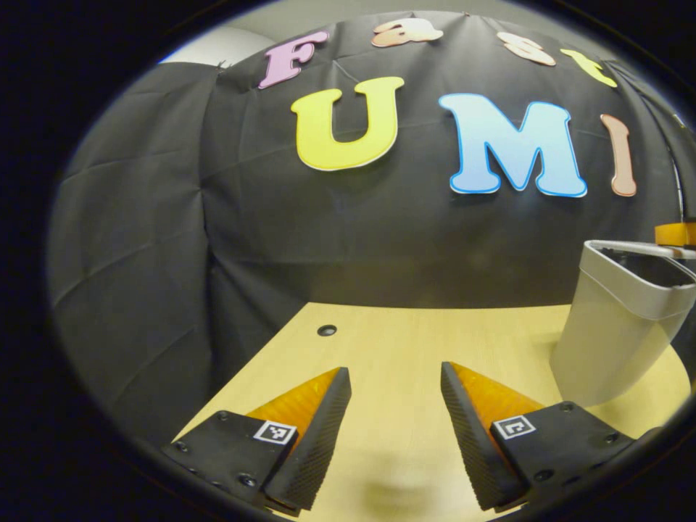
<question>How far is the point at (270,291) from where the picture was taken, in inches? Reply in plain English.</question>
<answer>From the lens, the point at (270,291) is about 34.1 inches away.</answer>
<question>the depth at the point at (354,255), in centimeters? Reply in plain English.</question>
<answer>The distance from the camera to the point at (354,255) is 66.3 centimeters.</answer>
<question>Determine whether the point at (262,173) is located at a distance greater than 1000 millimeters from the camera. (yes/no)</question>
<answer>No.</answer>
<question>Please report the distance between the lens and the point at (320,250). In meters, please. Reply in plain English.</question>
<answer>The camera sees the point at (320,250) at a depth of 0.704 meters.</answer>
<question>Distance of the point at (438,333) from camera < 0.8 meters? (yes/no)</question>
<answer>Yes.</answer>
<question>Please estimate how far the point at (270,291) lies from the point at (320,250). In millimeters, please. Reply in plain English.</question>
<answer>Taking depth into account, the point at (270,291) and the point at (320,250) are 321 millimeters apart.</answer>
